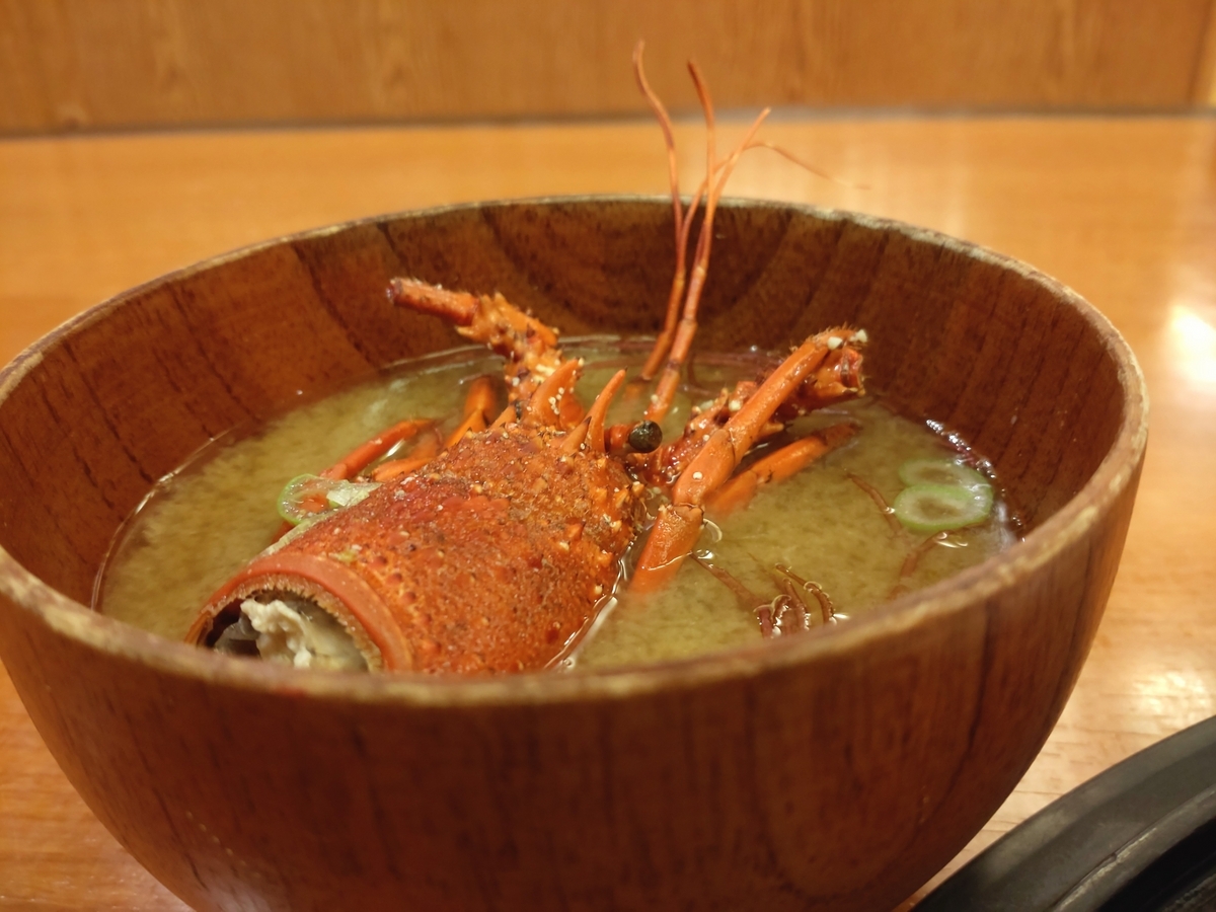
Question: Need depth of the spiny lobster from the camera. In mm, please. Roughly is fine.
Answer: Roughly 184 mm.

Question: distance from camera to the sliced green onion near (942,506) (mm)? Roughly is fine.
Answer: Roughly 185 mm.

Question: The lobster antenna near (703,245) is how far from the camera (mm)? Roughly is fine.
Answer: Roughly 219 mm.

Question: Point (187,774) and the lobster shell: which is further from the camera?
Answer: The lobster shell.

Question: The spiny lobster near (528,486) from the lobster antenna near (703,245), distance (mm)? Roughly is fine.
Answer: Roughly 55 mm.

